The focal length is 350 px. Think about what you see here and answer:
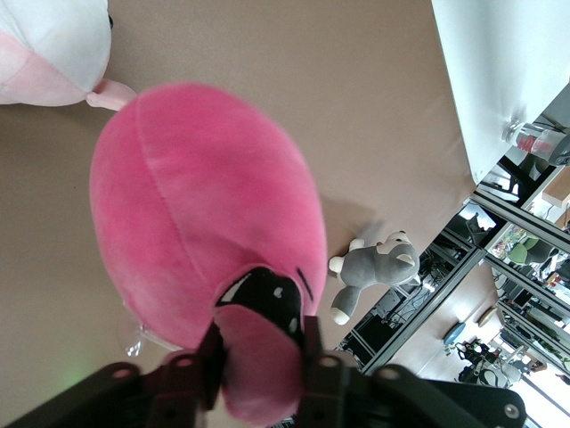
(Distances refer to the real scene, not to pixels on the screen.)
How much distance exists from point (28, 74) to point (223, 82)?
27.0 cm

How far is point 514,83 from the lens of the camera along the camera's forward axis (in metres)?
0.918

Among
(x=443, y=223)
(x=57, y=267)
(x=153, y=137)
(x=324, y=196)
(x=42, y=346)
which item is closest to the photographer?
(x=153, y=137)

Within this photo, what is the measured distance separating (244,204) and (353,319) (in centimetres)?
96.6

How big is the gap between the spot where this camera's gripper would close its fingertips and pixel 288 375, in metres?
0.036

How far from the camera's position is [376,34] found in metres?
0.562

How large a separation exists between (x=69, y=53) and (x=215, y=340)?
208 millimetres

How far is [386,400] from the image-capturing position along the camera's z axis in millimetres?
103

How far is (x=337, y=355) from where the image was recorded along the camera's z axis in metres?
0.121

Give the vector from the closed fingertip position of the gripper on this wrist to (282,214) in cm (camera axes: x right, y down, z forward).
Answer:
(0.8, -6.4, 0.6)

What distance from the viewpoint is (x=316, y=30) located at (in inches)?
19.53

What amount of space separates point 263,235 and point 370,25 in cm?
51.4

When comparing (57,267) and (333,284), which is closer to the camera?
(57,267)

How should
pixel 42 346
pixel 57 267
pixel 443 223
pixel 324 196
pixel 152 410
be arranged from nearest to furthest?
pixel 152 410 < pixel 57 267 < pixel 42 346 < pixel 324 196 < pixel 443 223

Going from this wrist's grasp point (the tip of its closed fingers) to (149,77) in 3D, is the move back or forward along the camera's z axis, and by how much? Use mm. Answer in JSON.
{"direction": "forward", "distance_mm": 238}

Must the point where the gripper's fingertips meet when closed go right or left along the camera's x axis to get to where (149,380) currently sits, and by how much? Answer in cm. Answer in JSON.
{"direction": "left", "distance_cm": 3.6}

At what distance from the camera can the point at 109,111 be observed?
1.299ft

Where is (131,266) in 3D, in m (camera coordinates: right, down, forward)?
(-0.076, 0.023, 0.167)

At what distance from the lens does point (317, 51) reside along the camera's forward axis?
51.5 cm

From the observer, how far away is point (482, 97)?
86.3cm

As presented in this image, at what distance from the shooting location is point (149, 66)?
396 mm

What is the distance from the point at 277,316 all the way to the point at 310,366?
0.93 inches

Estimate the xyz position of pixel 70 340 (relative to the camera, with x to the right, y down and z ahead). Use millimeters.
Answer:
(-341, 192, 538)

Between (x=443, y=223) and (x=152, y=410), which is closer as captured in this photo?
(x=152, y=410)

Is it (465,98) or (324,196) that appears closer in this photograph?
(324,196)

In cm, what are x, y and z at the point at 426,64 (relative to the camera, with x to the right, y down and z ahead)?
(27.2, -30.1, 67.5)

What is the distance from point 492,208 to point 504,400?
1.076 meters
